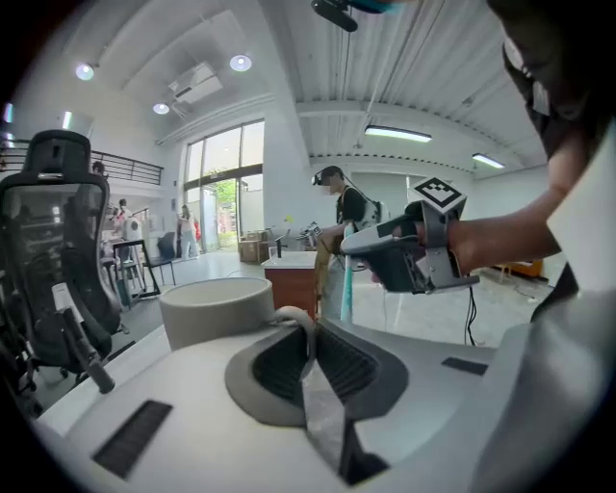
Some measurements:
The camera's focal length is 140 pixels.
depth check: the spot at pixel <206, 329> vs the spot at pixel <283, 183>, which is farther The spot at pixel <283, 183>
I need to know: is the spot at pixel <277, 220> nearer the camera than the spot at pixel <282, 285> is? No
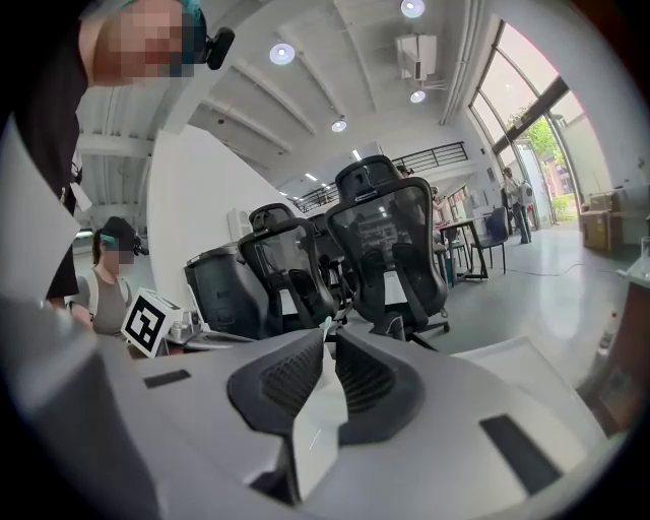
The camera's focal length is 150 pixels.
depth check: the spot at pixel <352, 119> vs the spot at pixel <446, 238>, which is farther The spot at pixel <352, 119>
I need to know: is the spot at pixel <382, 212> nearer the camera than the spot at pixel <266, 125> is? Yes
